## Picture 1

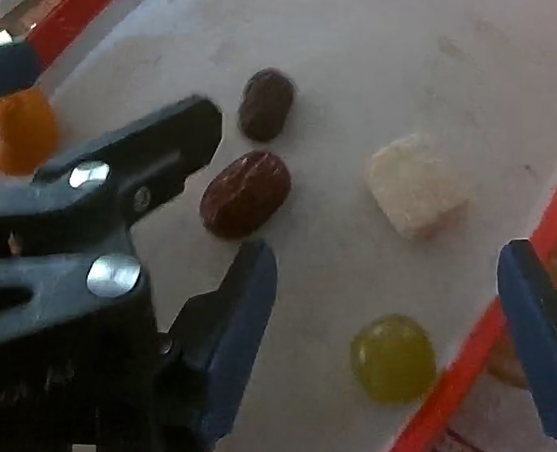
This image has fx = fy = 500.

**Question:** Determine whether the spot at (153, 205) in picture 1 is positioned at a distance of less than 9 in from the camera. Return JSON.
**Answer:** {"value": true}

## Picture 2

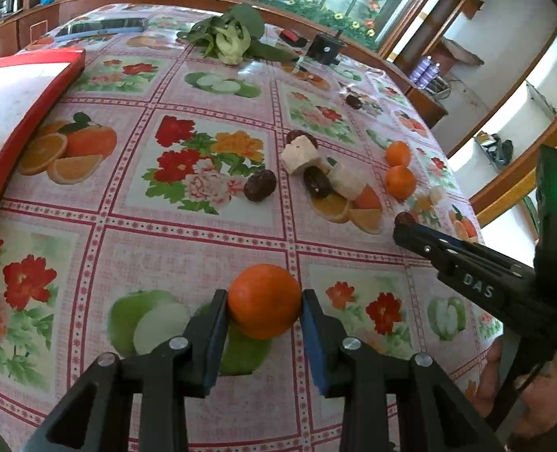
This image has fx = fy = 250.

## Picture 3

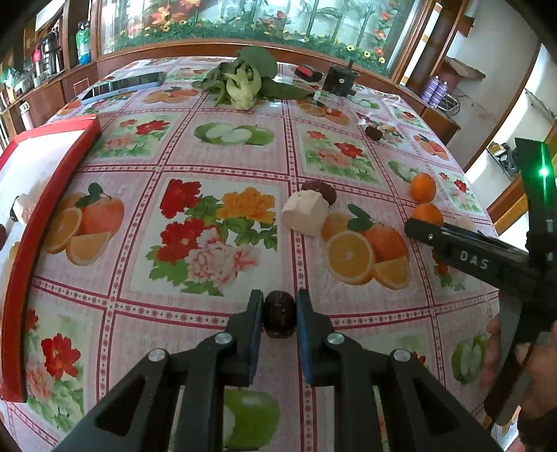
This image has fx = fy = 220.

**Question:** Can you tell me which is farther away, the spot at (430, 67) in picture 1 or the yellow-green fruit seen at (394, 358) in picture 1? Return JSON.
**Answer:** {"value": "spot at (430, 67) in picture 1"}

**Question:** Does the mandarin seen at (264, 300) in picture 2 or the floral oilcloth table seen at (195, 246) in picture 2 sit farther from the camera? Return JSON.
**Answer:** {"value": "floral oilcloth table"}

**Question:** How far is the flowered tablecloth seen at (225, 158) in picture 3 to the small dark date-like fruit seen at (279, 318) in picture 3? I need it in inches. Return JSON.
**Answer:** {"value_in": 5.8}

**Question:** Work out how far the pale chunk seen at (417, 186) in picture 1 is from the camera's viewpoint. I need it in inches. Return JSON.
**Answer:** {"value_in": 5.5}

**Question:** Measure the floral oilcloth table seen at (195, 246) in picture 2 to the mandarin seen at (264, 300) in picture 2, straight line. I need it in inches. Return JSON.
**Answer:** {"value_in": 2.3}

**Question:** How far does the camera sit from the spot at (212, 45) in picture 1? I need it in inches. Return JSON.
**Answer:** {"value_in": 7.7}

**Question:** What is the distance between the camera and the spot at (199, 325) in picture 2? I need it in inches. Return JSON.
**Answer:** {"value_in": 3.3}

